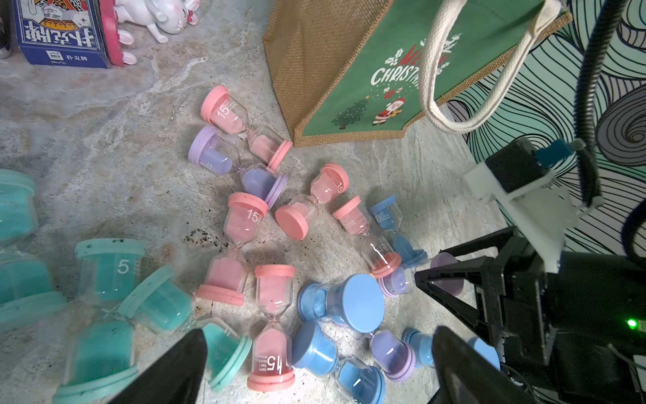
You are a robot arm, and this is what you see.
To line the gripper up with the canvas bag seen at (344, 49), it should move 3 cm to the right and 12 cm up.
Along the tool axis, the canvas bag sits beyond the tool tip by 20 cm.
